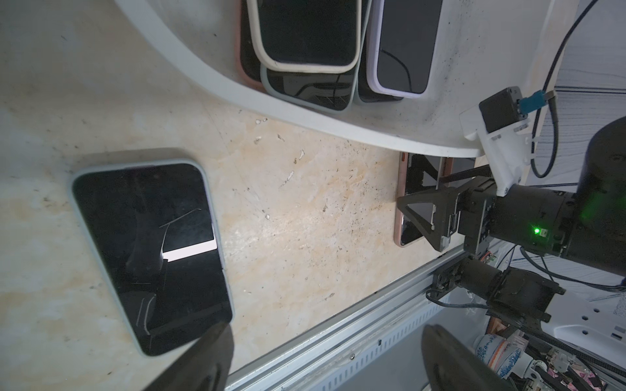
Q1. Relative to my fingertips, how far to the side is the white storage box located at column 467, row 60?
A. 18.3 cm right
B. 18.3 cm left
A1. A. 18.3 cm right

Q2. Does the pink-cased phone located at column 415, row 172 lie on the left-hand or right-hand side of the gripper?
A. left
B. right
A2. B. right

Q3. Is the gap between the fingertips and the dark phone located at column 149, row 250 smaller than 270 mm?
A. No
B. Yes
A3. B. Yes

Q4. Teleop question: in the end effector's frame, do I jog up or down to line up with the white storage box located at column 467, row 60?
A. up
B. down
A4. A. up

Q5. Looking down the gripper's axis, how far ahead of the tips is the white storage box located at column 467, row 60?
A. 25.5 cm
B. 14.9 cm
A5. A. 25.5 cm

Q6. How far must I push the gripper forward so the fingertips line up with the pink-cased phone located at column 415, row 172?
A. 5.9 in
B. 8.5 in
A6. B. 8.5 in

